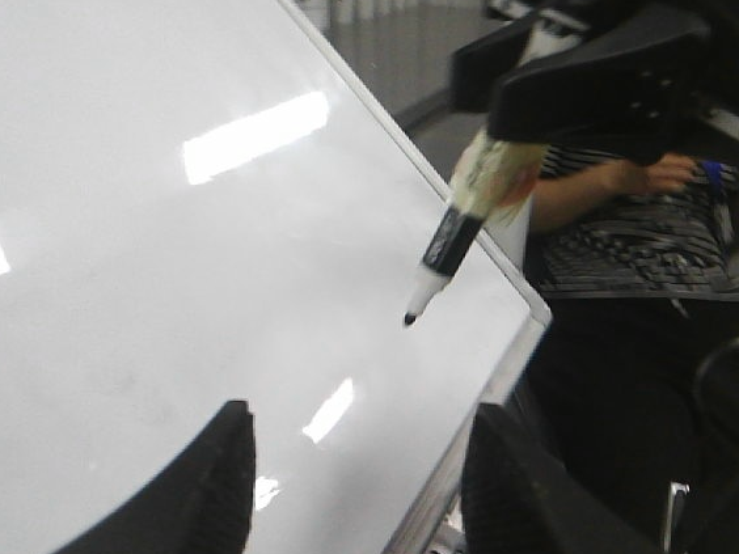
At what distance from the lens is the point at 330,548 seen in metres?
0.333

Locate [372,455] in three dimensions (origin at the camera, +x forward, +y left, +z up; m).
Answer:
(0.379, -0.002, -0.104)

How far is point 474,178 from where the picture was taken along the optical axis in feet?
0.730

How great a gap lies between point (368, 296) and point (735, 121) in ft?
0.866

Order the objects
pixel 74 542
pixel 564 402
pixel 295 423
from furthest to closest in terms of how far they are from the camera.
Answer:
pixel 564 402 > pixel 295 423 > pixel 74 542

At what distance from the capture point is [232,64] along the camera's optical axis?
46.8 cm

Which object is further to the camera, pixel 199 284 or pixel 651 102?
pixel 199 284

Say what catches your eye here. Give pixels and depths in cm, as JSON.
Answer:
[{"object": "board", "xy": [140, 304], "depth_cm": 33.0}, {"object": "striped shirt", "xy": [640, 237], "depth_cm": 100.8}, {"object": "marker", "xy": [448, 244], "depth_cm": 23.3}]

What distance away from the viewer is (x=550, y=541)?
0.243 feet

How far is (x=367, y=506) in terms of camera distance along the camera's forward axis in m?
0.360

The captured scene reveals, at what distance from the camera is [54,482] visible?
268 millimetres

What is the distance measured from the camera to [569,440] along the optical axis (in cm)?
98.6

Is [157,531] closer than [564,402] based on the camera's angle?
Yes

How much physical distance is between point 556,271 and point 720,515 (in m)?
0.627

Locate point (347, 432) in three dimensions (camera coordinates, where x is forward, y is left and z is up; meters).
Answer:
(0.375, 0.013, -0.090)

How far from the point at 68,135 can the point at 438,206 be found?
11.66 inches

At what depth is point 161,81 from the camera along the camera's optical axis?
1.361 feet

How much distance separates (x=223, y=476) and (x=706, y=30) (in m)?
0.192
